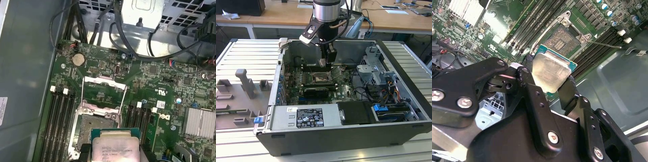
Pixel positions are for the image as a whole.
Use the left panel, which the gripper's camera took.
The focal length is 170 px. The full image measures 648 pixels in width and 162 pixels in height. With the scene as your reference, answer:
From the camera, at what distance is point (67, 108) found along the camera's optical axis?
26.9 cm

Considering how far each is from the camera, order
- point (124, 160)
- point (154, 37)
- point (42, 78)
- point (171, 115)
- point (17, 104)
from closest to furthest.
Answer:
point (124, 160)
point (17, 104)
point (42, 78)
point (171, 115)
point (154, 37)

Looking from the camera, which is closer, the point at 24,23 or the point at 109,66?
the point at 24,23

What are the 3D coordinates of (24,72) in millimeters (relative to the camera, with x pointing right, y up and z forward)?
(-97, 10, 195)

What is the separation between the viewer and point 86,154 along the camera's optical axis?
0.129 m

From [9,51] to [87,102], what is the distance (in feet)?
0.475

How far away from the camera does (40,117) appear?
0.880ft

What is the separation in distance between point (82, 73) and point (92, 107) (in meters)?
0.059

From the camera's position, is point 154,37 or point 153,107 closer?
point 153,107

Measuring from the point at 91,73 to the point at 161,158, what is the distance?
17.6 centimetres

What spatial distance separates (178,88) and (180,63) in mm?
42

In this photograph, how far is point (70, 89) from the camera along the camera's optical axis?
271 mm

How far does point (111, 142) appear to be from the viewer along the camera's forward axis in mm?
151

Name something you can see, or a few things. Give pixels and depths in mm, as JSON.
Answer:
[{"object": "green motherboard", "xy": [162, 87], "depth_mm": 274}]

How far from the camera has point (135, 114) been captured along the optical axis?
26.5cm

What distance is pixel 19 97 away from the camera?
195 millimetres

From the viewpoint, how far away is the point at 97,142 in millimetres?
150

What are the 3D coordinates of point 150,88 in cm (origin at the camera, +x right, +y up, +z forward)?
(6.8, -1.2, 27.4)
